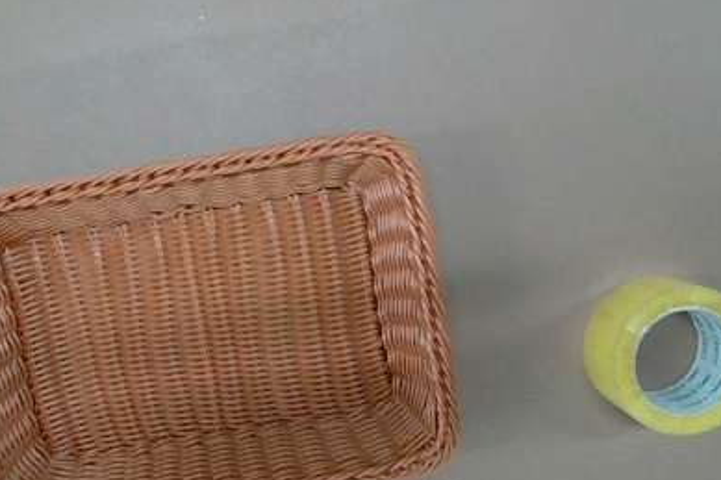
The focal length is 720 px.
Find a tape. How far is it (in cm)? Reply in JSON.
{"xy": [716, 384], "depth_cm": 52.9}
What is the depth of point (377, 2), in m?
0.525
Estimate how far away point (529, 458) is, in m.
0.559
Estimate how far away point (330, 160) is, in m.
0.489
